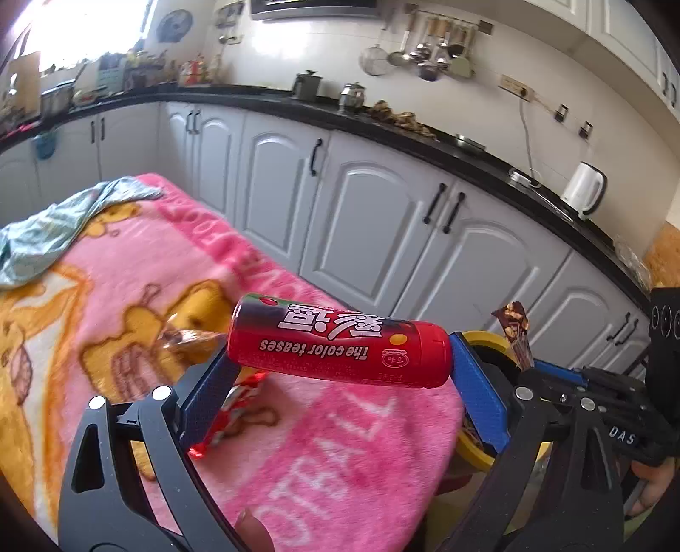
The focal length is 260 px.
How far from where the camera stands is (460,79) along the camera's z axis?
84.8 cm

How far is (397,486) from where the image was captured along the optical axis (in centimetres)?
16.4

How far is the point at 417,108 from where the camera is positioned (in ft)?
3.32

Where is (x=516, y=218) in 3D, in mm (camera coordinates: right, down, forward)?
(465, -136, 567)

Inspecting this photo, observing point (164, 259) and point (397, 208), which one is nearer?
point (164, 259)

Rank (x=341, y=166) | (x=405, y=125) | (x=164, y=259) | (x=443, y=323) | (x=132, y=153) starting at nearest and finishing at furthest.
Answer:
(x=164, y=259), (x=341, y=166), (x=443, y=323), (x=405, y=125), (x=132, y=153)

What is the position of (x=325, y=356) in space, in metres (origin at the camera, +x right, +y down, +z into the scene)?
(-0.006, 0.032, 0.095)

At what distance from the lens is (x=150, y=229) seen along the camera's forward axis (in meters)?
0.34

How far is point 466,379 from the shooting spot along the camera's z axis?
8.9cm

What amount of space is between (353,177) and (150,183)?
566 mm

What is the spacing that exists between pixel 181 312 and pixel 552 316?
0.91 metres

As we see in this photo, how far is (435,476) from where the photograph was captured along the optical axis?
0.17 m

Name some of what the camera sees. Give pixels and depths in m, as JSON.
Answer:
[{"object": "red candy tube", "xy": [338, 346], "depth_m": 0.096}, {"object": "pink blanket", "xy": [332, 467], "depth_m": 0.174}]

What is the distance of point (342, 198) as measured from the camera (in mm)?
808

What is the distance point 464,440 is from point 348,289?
742 millimetres

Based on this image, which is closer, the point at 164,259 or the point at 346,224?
the point at 164,259

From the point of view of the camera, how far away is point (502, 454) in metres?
0.04

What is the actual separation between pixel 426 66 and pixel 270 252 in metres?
1.13
